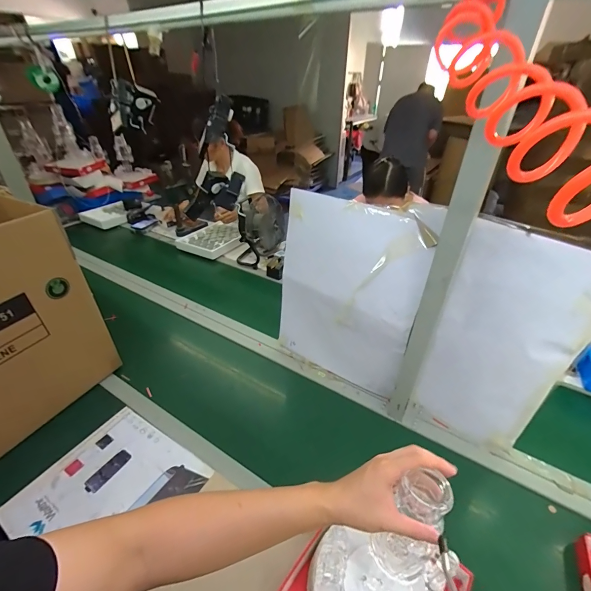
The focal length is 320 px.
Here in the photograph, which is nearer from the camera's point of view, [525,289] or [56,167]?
[525,289]

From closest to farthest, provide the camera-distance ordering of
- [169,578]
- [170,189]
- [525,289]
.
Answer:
[169,578] < [525,289] < [170,189]

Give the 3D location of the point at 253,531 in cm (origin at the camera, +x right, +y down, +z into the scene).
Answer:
(-4.8, 26.8, 36.3)

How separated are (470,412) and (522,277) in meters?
0.358

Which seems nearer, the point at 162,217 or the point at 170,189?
the point at 170,189

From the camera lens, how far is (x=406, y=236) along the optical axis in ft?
2.173

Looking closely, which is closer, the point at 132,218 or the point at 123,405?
the point at 123,405

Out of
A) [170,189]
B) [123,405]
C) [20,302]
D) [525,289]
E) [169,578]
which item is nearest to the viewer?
[169,578]

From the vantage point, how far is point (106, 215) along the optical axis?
189.5cm

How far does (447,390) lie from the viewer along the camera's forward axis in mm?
801

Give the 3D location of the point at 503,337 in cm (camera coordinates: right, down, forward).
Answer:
(42.9, 8.6, 65.9)

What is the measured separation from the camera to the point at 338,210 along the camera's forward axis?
73.0 cm

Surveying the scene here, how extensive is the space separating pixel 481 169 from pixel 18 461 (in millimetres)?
1091

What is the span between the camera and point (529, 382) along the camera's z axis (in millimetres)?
647

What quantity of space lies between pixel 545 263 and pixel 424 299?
20.8 cm

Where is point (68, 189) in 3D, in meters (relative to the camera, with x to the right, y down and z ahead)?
(-1.384, -0.649, 1.950)

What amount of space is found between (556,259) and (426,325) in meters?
0.241

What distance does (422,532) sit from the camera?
0.348 meters

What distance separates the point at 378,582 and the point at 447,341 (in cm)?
48.4

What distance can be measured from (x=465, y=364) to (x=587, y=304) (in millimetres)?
268

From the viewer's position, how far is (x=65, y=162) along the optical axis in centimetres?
197.6

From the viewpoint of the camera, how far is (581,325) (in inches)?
21.94

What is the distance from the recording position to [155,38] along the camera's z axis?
0.794 metres
